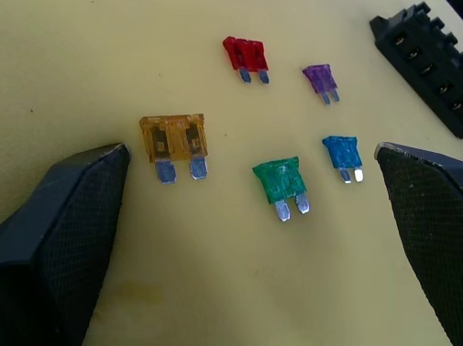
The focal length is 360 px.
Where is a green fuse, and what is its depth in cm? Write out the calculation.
Location: (281, 178)
Endpoints: (275, 161), (289, 218)
Span in pixels = √((289 − 275)² + (218 − 161)²) = 59 px
Actual span ≈ 1.8 cm
Depth = focal length × actual span / span in pixels = 360 × 1.8 / 59 = 11.0 cm
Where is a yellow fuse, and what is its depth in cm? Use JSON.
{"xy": [173, 136], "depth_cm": 10.2}
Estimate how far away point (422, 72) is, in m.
0.243
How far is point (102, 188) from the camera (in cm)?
7.2
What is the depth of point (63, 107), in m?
0.088
